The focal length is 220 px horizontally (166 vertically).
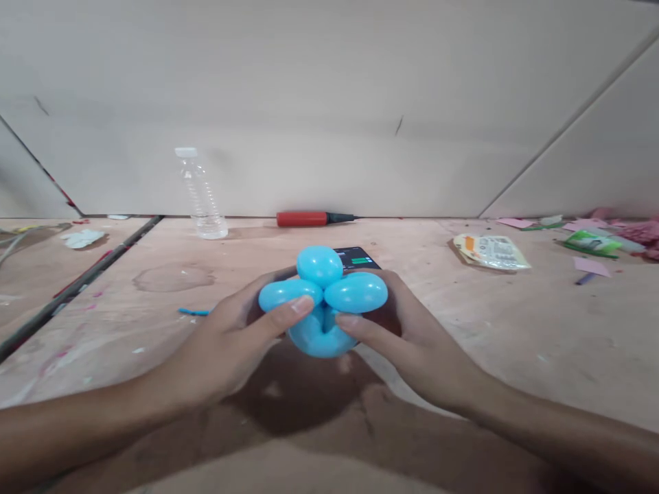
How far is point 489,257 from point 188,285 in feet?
1.930

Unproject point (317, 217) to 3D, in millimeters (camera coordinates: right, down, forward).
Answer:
(-31, -96, 541)

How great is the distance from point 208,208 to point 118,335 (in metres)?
0.296

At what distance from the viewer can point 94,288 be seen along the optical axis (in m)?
0.303

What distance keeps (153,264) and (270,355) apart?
29.4 centimetres

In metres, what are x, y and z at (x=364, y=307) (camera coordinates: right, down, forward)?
(0.027, 0.064, 0.182)

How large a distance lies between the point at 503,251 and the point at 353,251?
0.337 meters

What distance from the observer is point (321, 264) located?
20.0 cm

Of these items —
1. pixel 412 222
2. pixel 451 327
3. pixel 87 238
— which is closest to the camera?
pixel 451 327

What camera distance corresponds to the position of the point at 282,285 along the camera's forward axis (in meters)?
0.186

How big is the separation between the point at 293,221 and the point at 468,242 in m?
0.409

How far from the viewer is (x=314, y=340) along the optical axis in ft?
0.571

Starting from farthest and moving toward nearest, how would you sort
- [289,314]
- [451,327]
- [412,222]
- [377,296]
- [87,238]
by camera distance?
[412,222] > [87,238] > [451,327] > [377,296] > [289,314]

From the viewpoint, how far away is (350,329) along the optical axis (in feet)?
0.551

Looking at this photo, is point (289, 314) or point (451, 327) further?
point (451, 327)

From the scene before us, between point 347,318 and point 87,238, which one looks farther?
point 87,238

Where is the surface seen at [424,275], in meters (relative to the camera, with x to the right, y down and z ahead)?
(0.174, 0.070, 0.433)

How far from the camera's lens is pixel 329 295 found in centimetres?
18.4

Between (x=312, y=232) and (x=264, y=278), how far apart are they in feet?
1.136

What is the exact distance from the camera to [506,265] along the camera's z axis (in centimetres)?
47.2

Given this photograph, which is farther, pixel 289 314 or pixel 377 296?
pixel 377 296

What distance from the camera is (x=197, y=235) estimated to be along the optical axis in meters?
0.453

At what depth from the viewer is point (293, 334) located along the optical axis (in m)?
0.176
